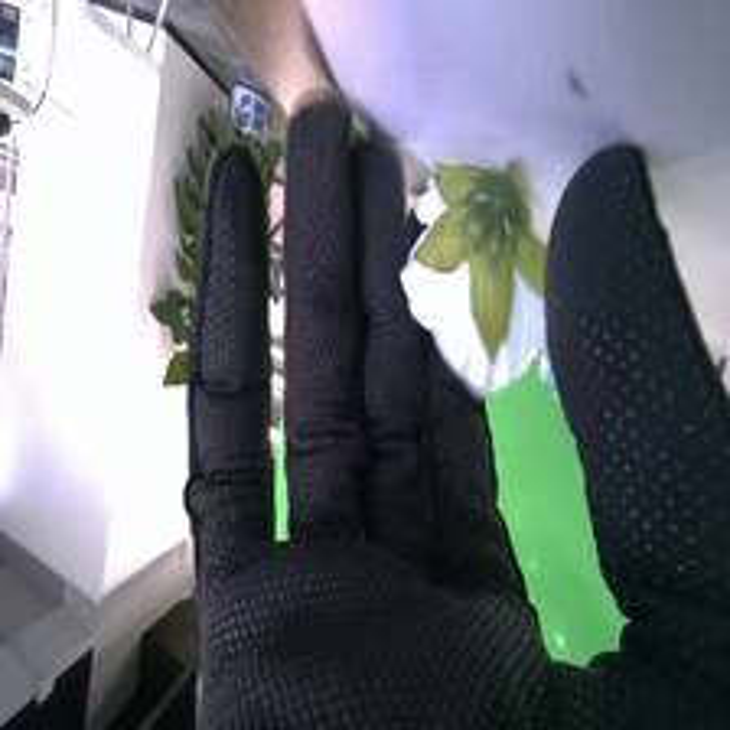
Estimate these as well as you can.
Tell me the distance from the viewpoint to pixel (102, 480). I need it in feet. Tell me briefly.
The camera's distance to pixel (102, 480) comes out to 8 ft.

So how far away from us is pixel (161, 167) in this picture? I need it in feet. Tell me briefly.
The camera sees pixel (161, 167) at a depth of 8 ft.

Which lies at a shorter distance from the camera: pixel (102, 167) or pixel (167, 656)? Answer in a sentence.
Comparing how far pixel (102, 167) and pixel (167, 656) are from the camera, the nearer is pixel (102, 167).

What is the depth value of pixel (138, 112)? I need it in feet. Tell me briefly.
Along the camera's viewing axis, pixel (138, 112) is 8 ft out.

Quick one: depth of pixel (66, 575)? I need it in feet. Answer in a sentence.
In this image, the depth of pixel (66, 575) is roughly 8 ft.

